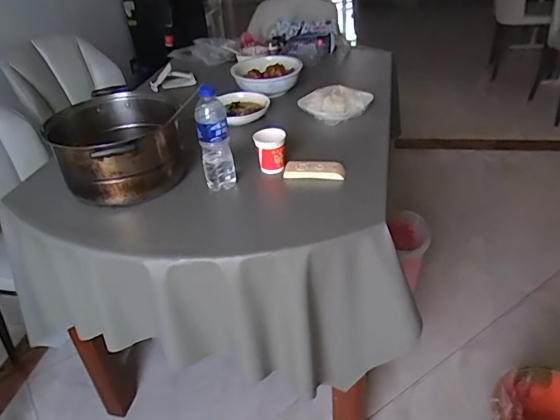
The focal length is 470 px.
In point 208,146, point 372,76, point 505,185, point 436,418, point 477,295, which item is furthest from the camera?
point 505,185

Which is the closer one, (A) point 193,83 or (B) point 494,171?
(A) point 193,83

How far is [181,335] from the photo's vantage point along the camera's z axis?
1.010m

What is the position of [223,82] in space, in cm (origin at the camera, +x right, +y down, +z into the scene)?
(-20.2, -45.6, 166.9)

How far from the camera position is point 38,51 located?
1.794m

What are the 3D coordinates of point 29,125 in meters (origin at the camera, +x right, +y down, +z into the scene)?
(-0.850, -0.288, 1.591)

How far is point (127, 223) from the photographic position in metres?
0.975

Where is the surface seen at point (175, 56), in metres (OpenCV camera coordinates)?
(-0.381, -0.560, 1.710)

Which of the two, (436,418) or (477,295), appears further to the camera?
(477,295)

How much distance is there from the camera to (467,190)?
7.037 feet

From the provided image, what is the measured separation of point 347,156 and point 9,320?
1258 mm

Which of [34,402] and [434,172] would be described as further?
[434,172]

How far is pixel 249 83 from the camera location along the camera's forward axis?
1.376 meters

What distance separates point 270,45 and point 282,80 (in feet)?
1.117

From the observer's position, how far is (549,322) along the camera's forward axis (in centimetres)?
164.7

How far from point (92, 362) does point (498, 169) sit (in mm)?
1904

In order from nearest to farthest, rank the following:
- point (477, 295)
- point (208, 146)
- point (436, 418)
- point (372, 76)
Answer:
point (208, 146)
point (436, 418)
point (372, 76)
point (477, 295)

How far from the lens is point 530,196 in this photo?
2071mm

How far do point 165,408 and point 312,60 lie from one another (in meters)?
1.217

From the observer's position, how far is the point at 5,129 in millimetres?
1508

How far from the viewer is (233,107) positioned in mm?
1337

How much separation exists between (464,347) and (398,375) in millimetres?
245

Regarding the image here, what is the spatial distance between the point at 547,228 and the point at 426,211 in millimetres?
482
